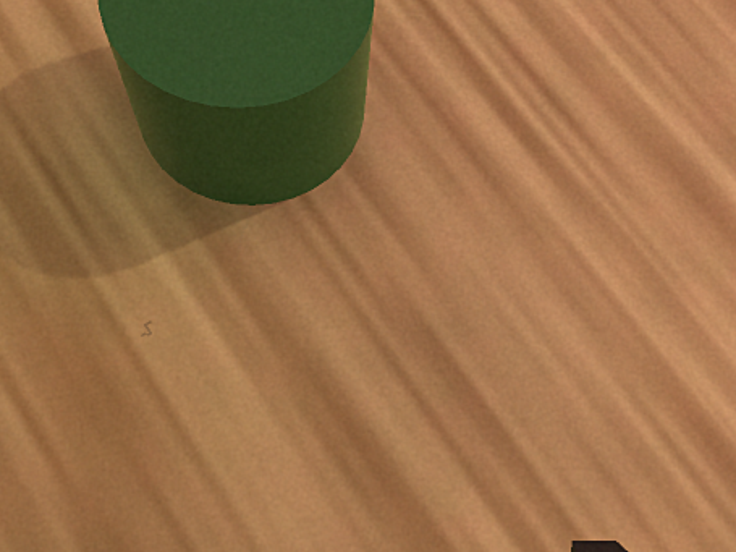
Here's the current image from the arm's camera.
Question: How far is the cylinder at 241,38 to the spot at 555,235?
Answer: 0.057 m

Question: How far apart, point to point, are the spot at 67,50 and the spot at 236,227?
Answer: 0.041 m

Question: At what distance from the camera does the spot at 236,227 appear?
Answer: 0.140 m

